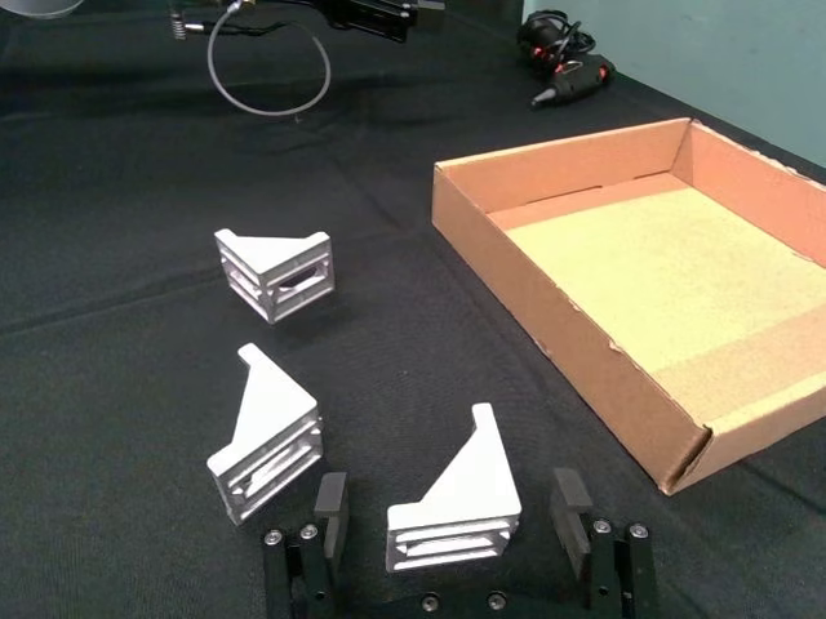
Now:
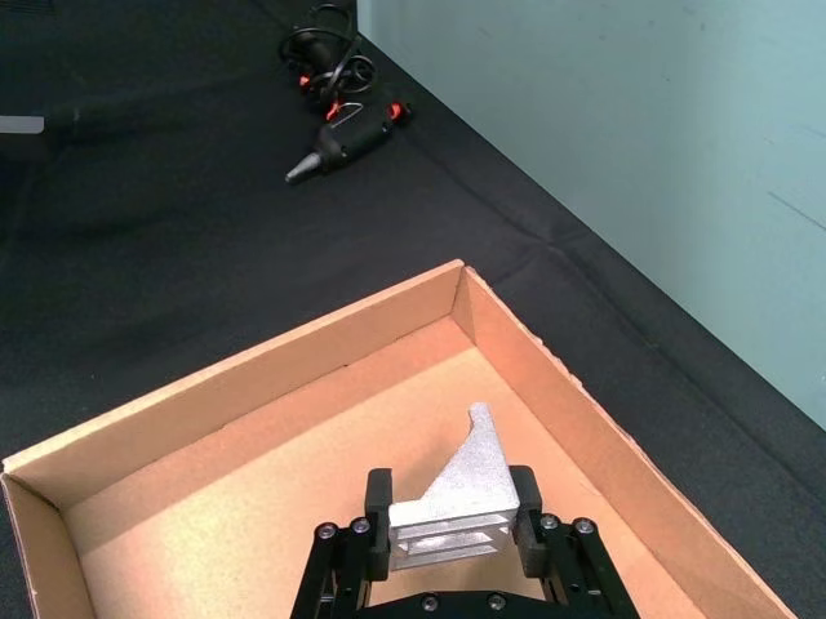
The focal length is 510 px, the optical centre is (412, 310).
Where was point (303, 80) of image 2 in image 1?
[537, 50]
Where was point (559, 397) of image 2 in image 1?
[775, 194]
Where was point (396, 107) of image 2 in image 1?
[603, 70]
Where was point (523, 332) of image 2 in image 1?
[743, 151]
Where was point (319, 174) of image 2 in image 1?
[552, 105]
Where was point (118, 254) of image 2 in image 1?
[429, 132]
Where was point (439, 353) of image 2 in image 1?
[667, 190]
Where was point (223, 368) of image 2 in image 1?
[543, 147]
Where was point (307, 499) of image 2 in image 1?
[592, 241]
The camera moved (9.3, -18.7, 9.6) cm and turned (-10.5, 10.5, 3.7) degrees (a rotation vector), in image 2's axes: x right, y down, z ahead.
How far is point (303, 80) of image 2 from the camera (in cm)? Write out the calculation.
Match in image 1: (537, 50)
Lens distortion: small
With the camera's turn undone = (537, 50) rotated by (10.5, -10.5, -3.7) degrees = (428, -78)
Disparity in y = -78 − 80 = -158 px
Pixels from centre = -78 − 310 = -388 px
Depth = (focal length × move down − pixels from centre × move ahead) / disparity = (510 × (-18.7) − (-388) × 9.6) / (-158) = (-9537 − (-3724.8)) / (-158) = -5812.2 / (-158) = 36.8 cm
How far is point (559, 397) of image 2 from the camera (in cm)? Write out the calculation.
Match in image 1: (775, 194)
Lens distortion: small
With the camera's turn undone = (775, 194) rotated by (10.5, -10.5, -3.7) degrees = (655, 88)
Disparity in y = 88 − 397 = -309 px
Pixels from centre = 88 − 310 = -222 px
Depth = (focal length × move down − pixels from centre × move ahead) / disparity = (510 × (-18.7) − (-222) × 9.6) / (-309) = (-9537 − (-2131.2)) / (-309) = -7405.8 / (-309) = 24.0 cm
